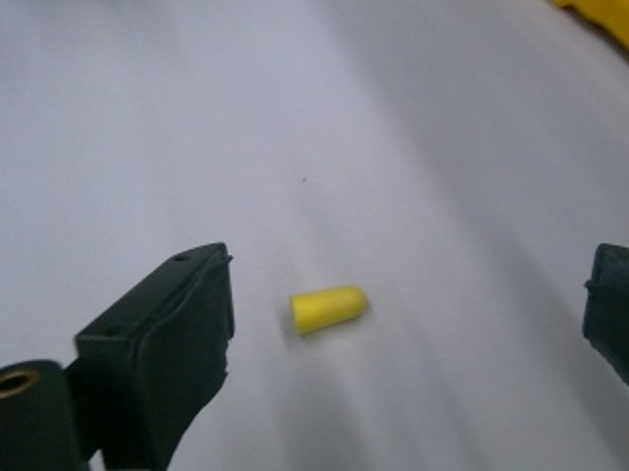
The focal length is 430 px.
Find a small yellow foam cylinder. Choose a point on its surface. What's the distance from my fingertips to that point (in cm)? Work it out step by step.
Where the fingertips would meet: pixel (404, 260), depth ≈ 11.2 cm
Small yellow foam cylinder: pixel (323, 309), depth ≈ 13.6 cm
Forward = object depth - fingertip depth = 13.6 - 11.2 = 2.4 cm
Right of the fingertips ≈ -2.4 cm
Down from the fingertips ≈ 1.7 cm
Straight-line distance = √(forward² + right² + down²) = √(2.4² + (-2.4)² + 1.7²) = 3.8 cm
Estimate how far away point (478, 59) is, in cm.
22.2
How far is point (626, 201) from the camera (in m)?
0.180
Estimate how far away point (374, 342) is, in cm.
14.1
